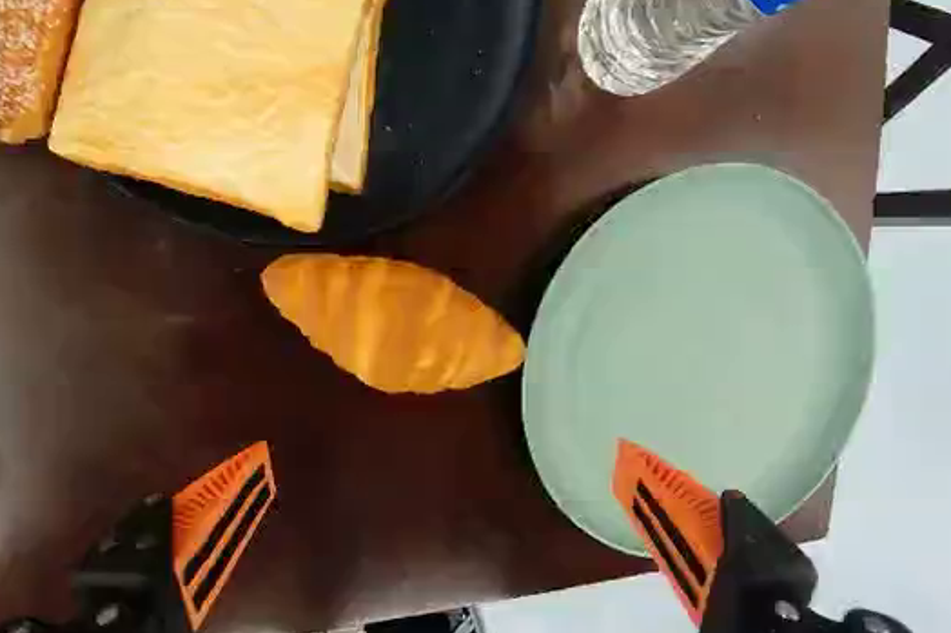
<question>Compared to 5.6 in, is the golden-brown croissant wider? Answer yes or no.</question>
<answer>No</answer>
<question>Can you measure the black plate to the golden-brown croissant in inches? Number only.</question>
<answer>5</answer>
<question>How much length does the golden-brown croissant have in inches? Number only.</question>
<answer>5</answer>
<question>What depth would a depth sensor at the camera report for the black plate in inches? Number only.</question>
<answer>9</answer>
